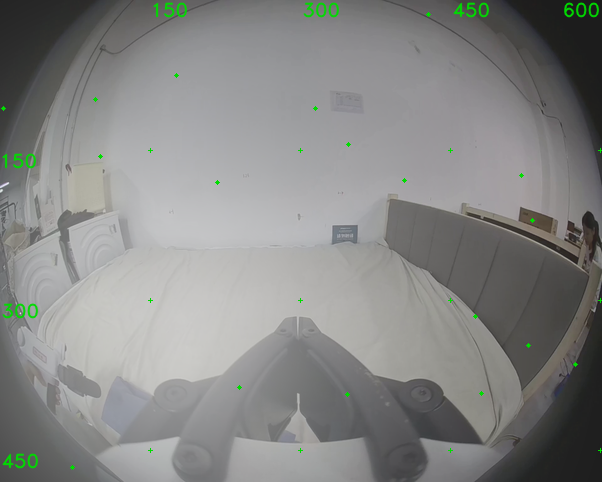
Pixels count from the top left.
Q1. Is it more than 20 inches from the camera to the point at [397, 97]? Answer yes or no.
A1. yes

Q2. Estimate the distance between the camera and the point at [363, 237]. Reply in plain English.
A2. The range from the camera to the point at [363, 237] is 46.8 inches.

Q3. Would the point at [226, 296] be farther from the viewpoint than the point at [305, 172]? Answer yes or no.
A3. no

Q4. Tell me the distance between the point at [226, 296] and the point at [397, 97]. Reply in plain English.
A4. The segment joining the point at [226, 296] and the point at [397, 97] has a length of 62.8 inches.

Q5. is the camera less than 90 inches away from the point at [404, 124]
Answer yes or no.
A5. yes

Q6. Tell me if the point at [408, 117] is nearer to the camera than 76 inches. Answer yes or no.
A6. yes

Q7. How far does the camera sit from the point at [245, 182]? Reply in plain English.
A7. Seen from the camera, the point at [245, 182] lies at a depth of 42.0 inches.

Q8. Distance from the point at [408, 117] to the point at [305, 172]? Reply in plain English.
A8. distance from the point at [305, 172] to the point at [408, 117] is roughly 35.0 inches

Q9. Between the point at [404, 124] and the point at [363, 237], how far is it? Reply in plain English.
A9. The 3D distance between the point at [363, 237] and the point at [404, 124] comes to 35.0 inches.

